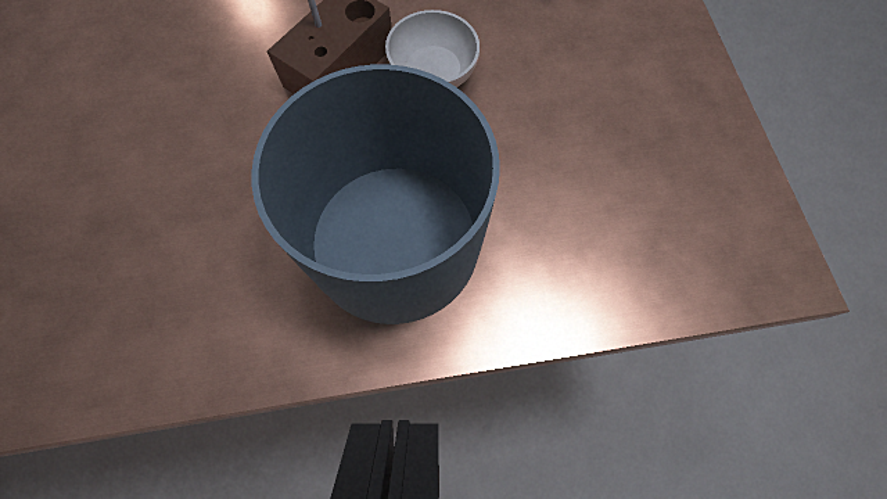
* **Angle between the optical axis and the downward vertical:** 20 degrees
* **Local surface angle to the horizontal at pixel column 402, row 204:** 0 degrees
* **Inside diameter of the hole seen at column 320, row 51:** 0.5 inches
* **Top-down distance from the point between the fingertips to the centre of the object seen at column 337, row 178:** 7.1 inches
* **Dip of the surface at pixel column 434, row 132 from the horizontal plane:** 89 degrees
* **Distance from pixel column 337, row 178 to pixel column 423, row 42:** 8.1 inches
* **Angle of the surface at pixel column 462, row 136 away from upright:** 1 degree
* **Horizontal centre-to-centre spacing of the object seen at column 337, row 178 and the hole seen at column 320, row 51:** 8.0 inches
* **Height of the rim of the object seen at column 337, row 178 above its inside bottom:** 5.7 inches
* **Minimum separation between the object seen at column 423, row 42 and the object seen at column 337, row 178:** 3.1 inches
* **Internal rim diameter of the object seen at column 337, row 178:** 6.4 inches
